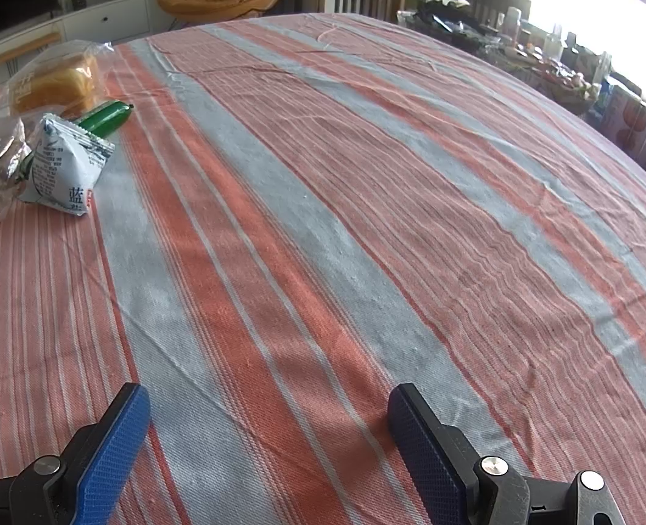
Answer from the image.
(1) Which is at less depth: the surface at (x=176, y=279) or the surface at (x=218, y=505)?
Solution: The surface at (x=218, y=505), I think.
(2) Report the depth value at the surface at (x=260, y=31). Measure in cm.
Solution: It's 46cm away.
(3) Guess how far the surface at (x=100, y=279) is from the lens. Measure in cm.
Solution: About 14cm from the camera.
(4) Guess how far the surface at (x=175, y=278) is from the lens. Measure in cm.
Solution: Maybe 15cm.
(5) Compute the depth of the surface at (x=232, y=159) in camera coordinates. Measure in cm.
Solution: Roughly 21cm.
